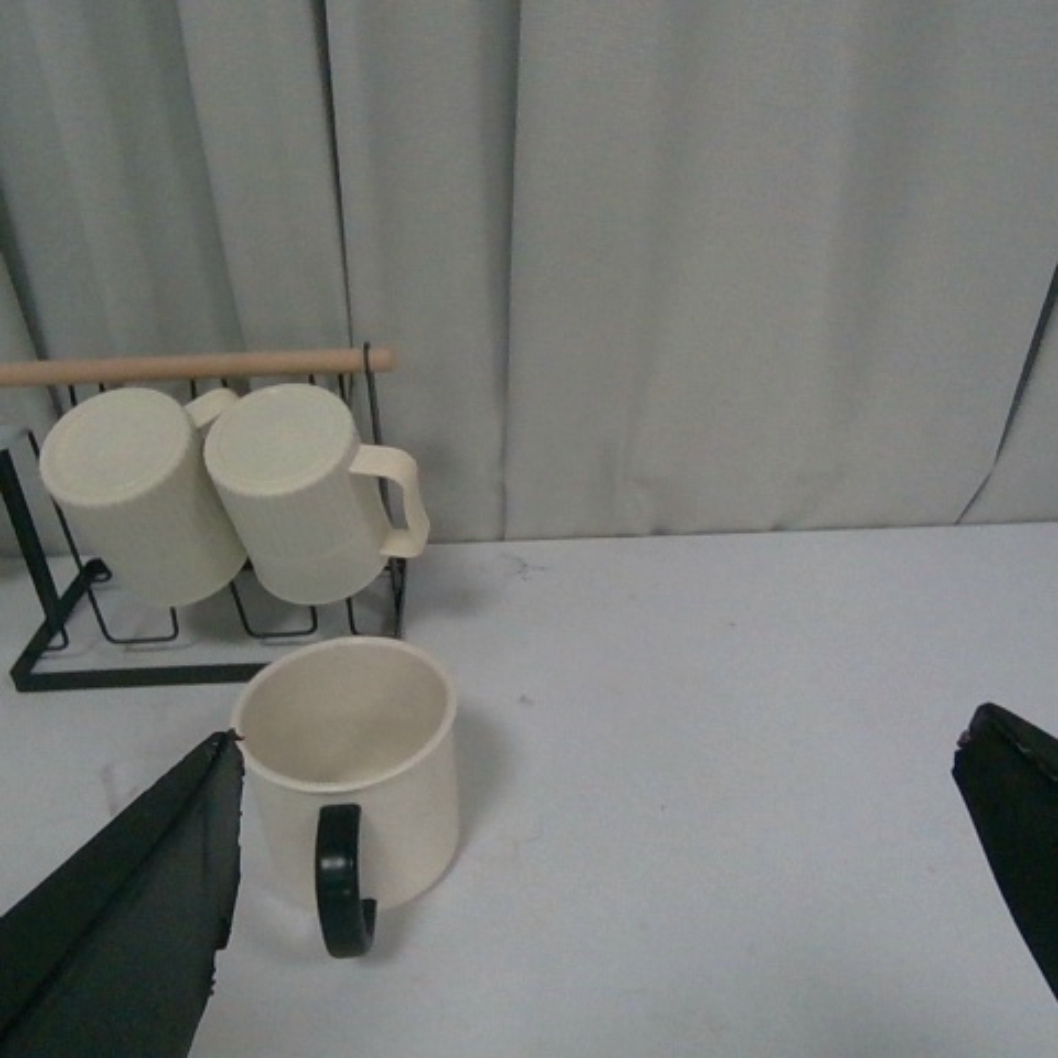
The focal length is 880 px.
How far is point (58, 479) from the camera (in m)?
0.420
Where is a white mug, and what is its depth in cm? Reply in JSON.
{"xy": [120, 461], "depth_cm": 42.3}
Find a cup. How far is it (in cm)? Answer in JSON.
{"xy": [344, 726], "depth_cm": 43.6}
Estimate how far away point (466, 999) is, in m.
0.347
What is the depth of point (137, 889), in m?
0.075
